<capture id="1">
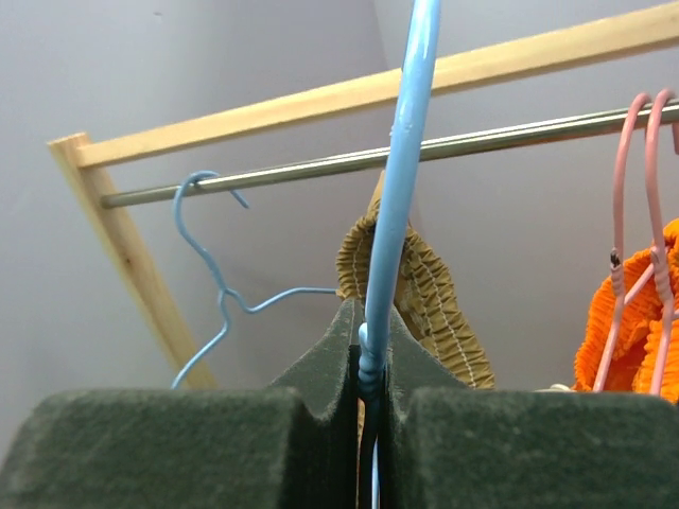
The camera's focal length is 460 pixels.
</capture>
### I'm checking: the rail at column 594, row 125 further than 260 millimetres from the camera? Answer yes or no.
No

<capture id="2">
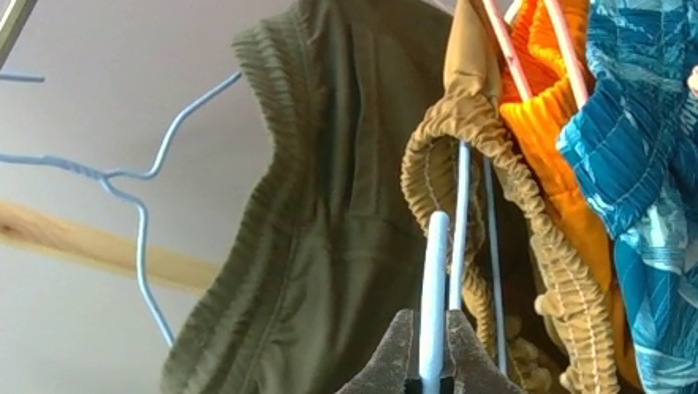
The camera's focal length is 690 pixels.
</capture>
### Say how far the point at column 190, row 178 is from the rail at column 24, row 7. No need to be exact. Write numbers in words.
Three hundred seventy-eight millimetres

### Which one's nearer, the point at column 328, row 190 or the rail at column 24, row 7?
The rail at column 24, row 7

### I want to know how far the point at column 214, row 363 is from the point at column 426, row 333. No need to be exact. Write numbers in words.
Two hundred ninety-seven millimetres

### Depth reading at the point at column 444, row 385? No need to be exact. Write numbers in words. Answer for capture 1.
Seventy-nine millimetres

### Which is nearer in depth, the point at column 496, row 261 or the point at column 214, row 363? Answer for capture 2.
The point at column 496, row 261

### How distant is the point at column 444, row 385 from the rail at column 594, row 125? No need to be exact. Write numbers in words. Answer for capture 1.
One hundred sixty-two millimetres

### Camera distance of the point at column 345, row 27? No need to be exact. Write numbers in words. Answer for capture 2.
Five hundred one millimetres

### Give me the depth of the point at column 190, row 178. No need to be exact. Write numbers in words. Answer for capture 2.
Six hundred ninety-seven millimetres

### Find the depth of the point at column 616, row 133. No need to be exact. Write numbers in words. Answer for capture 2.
Two hundred twenty-eight millimetres

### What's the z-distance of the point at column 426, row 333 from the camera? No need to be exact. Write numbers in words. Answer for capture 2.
One hundred twenty-five millimetres

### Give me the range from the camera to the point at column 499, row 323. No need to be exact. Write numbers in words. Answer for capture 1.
Seven hundred twenty-two millimetres

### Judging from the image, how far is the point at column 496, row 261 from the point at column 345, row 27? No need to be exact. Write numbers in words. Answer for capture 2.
Two hundred sixty-two millimetres

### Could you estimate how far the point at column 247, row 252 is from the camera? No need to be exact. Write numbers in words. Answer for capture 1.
Six hundred millimetres

